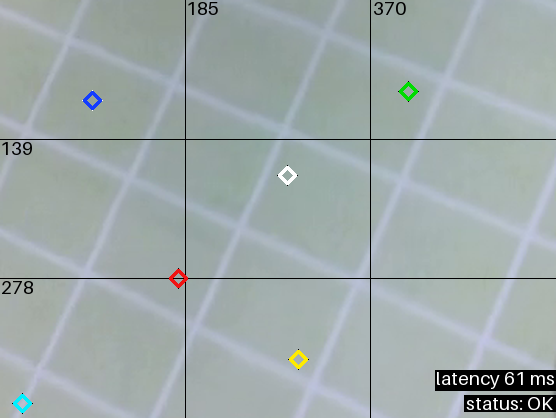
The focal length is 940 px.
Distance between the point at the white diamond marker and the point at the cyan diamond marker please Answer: 13.2 centimetres.
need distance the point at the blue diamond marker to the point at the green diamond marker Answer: 13.0 centimetres.
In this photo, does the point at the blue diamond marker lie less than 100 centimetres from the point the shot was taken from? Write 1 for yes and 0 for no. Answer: 1
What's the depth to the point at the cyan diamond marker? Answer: 36.3 centimetres.
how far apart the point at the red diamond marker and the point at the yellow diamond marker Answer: 5.5 centimetres.
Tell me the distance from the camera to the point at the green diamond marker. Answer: 35.5 centimetres.
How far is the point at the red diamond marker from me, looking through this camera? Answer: 36.1 centimetres.
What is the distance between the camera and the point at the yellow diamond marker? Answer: 34.6 centimetres.
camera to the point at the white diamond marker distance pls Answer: 35.9 centimetres.
